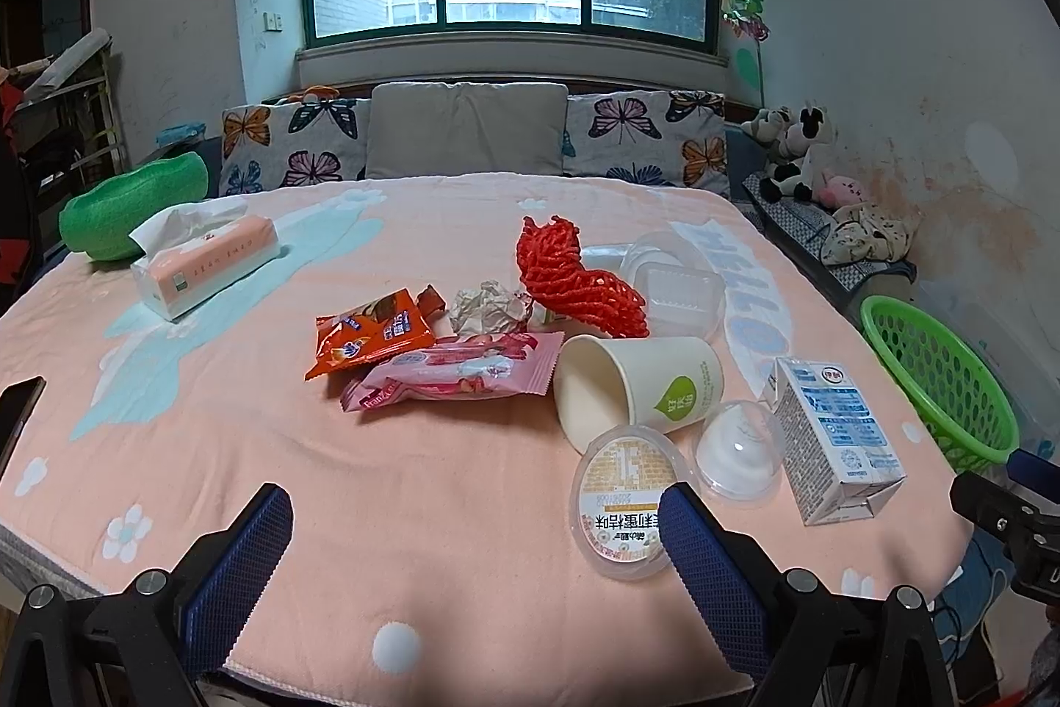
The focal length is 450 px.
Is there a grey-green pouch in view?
no
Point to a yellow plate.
not in view
Find a tissue box. Give the pixel, then the depth in centimeters.
column 208, row 265, 40.9 cm
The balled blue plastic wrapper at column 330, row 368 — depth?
no balled blue plastic wrapper visible
Locate the tipped paper cup with one point.
column 635, row 386
Point to the milk carton, then give the depth in centimeters.
column 833, row 442, 18.8 cm
